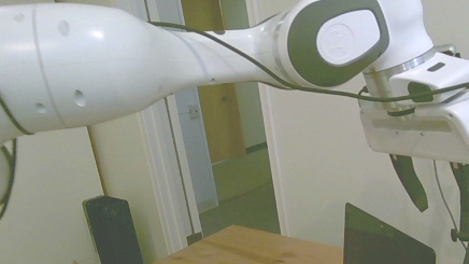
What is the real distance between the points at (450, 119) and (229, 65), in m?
0.26
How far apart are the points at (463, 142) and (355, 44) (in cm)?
15.4
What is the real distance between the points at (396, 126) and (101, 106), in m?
0.34
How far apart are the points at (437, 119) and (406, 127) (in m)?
0.06
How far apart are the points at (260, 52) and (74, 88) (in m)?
0.22
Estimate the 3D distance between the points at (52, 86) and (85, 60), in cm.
3.3
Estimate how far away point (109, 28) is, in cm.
35.4
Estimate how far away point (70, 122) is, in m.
0.37
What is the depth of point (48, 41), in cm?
33.0
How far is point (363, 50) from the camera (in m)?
0.42
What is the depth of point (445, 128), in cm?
45.6
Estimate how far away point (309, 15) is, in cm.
40.0
